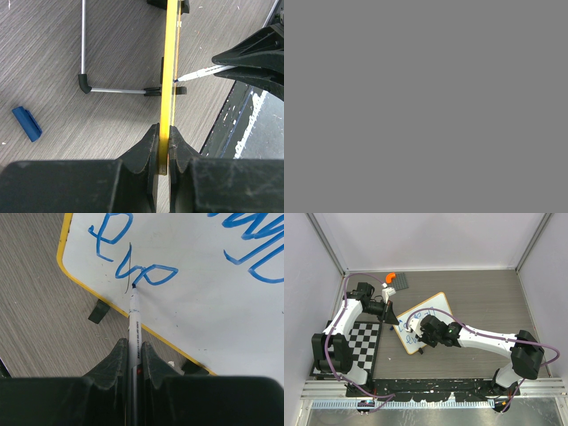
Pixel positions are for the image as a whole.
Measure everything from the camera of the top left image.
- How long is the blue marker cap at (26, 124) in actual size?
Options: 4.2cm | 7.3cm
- 4.2cm
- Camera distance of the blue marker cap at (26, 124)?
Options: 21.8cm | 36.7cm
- 21.8cm
